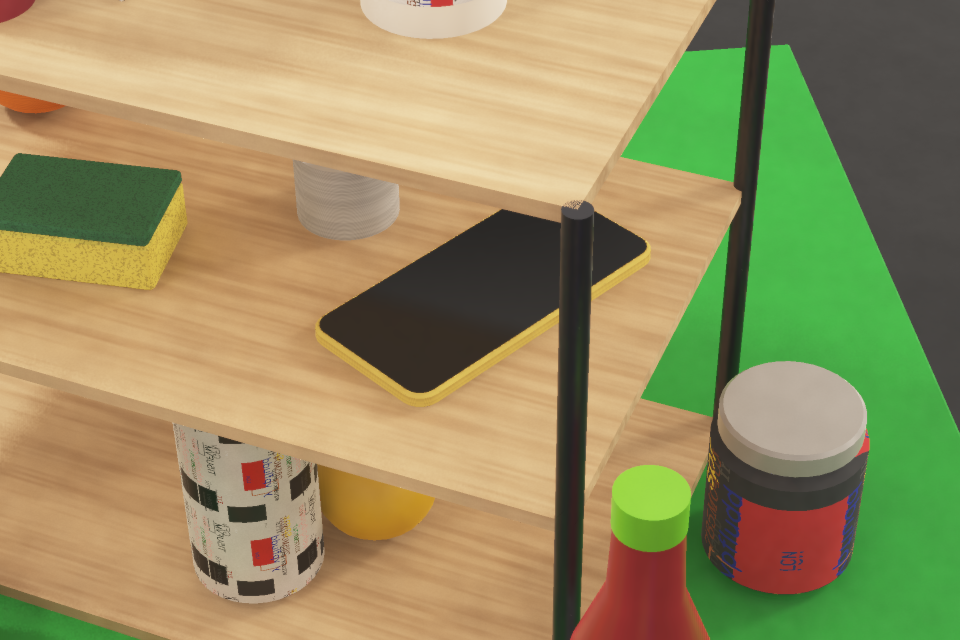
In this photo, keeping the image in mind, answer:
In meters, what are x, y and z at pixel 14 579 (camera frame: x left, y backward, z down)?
(0.241, -1.027, 0.134)

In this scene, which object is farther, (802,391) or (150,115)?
(802,391)

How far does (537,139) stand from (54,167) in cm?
31.3

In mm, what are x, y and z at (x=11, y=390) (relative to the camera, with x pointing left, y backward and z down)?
(269, -1140, 40)

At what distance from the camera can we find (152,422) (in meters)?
1.12

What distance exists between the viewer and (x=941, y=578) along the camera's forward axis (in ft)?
3.39

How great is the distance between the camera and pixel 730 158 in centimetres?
132.3

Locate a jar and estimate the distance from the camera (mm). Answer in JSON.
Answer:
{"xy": [785, 477], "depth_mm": 971}

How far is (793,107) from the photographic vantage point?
53.90 inches

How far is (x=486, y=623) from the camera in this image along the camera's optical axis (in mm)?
1001

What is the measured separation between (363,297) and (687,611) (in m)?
0.23

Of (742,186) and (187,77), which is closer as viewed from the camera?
(187,77)

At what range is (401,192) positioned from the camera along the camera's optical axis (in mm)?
1009

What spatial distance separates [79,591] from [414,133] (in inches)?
14.90

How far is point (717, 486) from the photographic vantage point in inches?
39.39

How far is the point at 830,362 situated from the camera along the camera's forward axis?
45.82 inches

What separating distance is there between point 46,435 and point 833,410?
0.44 metres

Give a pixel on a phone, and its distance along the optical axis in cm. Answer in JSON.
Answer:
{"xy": [468, 304], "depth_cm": 92.7}

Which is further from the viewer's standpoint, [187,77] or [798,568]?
[798,568]
